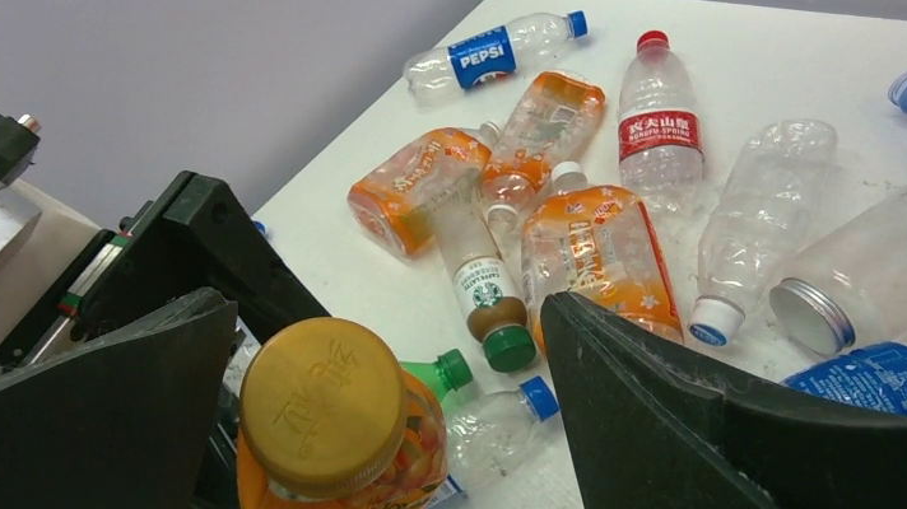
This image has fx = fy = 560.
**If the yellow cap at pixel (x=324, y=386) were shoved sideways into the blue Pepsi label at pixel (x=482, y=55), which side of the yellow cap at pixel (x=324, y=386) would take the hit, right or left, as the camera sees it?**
right

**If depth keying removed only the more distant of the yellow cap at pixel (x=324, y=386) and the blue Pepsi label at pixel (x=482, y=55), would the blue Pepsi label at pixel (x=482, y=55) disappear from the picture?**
yes

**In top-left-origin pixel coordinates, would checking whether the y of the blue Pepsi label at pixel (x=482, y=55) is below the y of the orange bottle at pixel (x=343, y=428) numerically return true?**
yes

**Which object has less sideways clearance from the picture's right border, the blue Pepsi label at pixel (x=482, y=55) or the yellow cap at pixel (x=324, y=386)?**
the blue Pepsi label

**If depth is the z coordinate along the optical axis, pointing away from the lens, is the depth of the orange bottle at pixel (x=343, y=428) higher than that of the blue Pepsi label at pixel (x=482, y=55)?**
no

